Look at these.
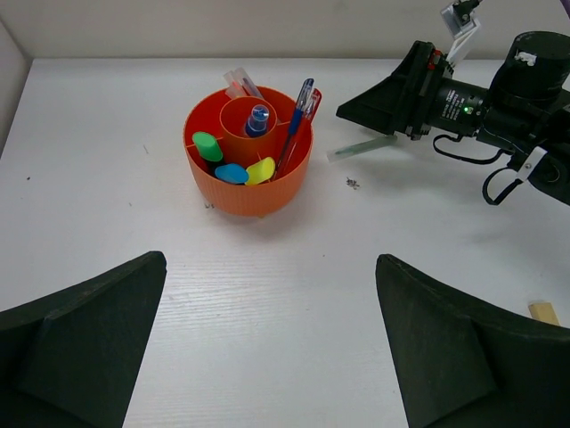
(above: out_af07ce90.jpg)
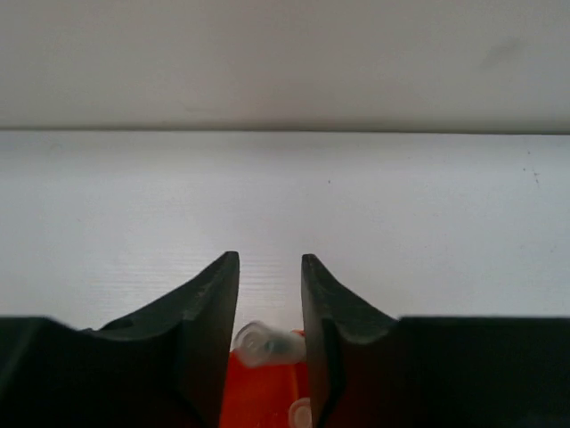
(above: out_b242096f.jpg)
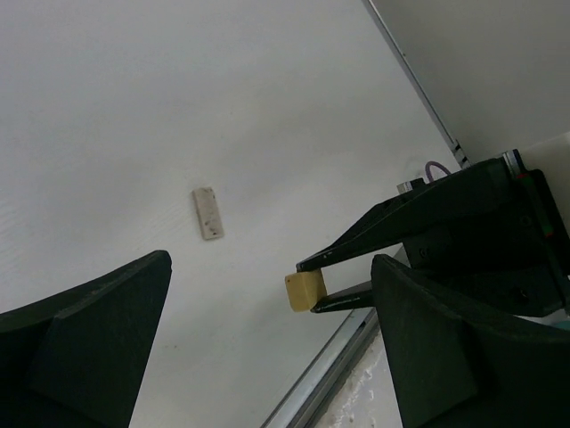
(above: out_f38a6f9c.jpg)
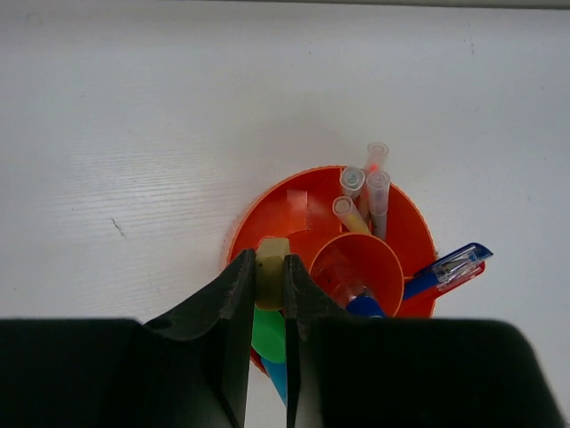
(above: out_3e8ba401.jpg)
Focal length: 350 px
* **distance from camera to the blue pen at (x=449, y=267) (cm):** 22.3
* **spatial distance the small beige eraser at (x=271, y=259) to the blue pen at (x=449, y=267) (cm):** 13.8
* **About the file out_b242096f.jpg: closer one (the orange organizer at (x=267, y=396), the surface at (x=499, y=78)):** orange organizer at (x=267, y=396)
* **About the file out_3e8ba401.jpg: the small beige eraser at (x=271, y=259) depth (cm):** 14.3
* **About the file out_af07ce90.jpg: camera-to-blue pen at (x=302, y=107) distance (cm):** 39.9
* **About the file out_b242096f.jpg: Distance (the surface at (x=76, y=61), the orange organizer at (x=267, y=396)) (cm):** 24.5
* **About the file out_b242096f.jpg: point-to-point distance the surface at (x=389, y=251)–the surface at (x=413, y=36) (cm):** 15.2
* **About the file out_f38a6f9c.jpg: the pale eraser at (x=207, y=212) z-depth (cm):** 36.0
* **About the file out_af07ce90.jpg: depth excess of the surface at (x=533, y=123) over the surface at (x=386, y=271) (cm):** 21.0
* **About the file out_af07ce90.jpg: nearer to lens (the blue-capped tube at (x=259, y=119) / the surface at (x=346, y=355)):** blue-capped tube at (x=259, y=119)
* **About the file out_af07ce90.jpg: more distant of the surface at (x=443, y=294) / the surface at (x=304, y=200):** surface at (x=304, y=200)
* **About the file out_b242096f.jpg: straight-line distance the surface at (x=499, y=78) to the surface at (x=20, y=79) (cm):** 34.4
